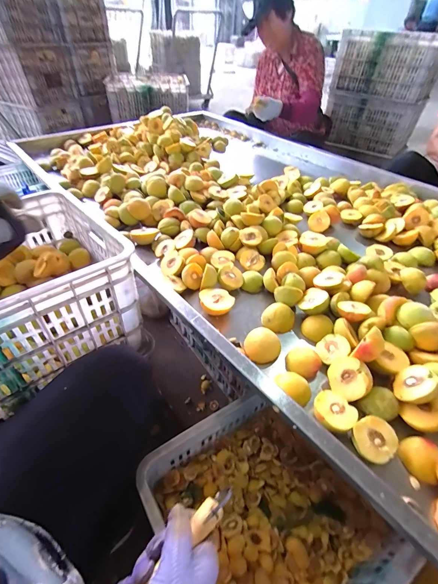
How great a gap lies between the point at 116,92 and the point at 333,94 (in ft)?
4.373

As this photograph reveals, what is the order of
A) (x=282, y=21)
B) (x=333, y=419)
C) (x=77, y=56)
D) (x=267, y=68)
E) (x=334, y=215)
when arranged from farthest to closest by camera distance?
1. (x=77, y=56)
2. (x=267, y=68)
3. (x=282, y=21)
4. (x=334, y=215)
5. (x=333, y=419)

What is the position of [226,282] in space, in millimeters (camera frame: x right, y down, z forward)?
(15, -20, 639)

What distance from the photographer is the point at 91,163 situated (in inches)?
42.04

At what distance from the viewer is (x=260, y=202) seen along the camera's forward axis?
84.9cm

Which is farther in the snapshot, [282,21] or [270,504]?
[282,21]

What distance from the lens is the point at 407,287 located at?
68.0 cm

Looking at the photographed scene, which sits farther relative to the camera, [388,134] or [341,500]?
[388,134]

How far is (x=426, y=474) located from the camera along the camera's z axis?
381 millimetres

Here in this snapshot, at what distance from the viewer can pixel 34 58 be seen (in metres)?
1.577

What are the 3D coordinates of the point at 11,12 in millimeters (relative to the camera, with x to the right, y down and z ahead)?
(-1128, -1508, 1585)

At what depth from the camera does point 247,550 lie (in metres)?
0.487

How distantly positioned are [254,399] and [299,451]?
0.174 meters

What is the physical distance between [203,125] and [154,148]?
0.643 metres

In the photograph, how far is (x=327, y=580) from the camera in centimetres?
49.5

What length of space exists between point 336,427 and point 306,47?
170.3cm

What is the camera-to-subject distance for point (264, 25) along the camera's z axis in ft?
4.740

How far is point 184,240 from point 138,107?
1.604 metres

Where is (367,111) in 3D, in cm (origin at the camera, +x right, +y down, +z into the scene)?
(86.6, -104.9, 171.3)

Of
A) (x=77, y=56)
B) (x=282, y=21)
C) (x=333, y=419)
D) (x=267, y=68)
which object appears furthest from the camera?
(x=77, y=56)

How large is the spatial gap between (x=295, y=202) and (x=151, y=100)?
1.442 meters

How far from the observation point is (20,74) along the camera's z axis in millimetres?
1592

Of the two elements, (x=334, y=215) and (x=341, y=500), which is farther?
(x=334, y=215)
